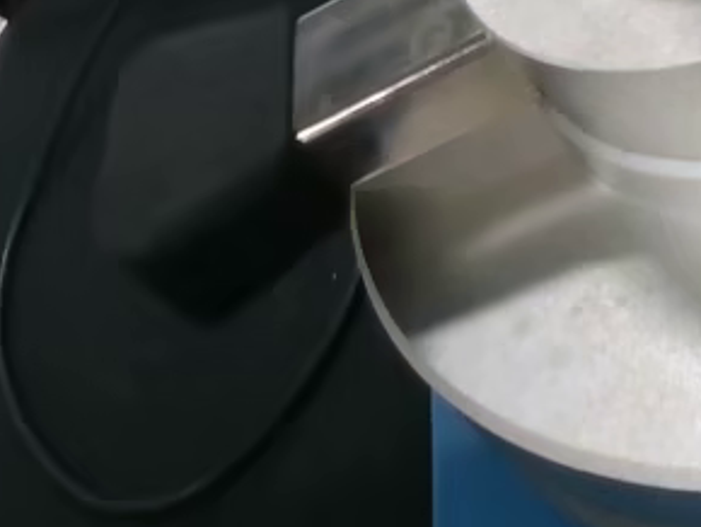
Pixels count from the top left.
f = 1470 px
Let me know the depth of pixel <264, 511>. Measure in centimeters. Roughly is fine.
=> 32 centimeters
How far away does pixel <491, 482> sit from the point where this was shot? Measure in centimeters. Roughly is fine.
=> 21 centimeters
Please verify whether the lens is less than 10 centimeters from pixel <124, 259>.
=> No
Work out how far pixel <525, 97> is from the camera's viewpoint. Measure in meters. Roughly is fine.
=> 0.19 meters
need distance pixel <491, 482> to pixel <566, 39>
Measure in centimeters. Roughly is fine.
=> 8 centimeters
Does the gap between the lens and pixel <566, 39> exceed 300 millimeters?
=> No
